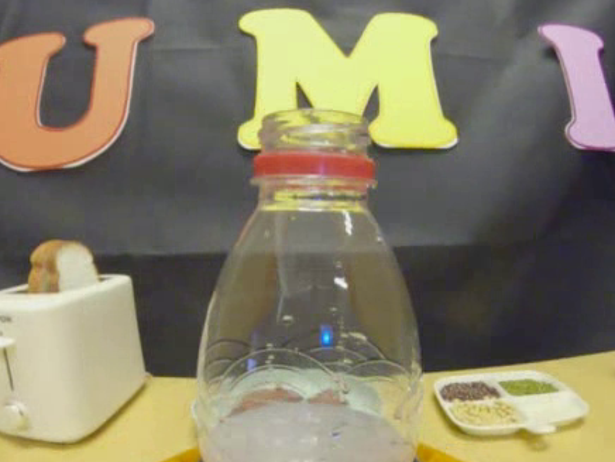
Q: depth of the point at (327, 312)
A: 9.8 cm
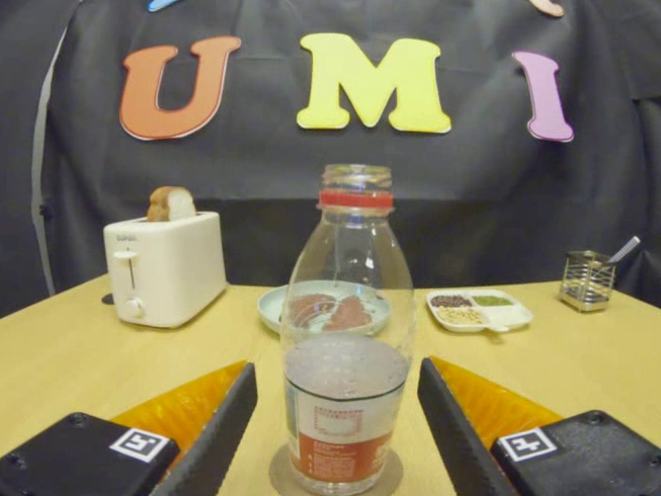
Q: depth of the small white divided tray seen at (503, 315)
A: 44.2 cm
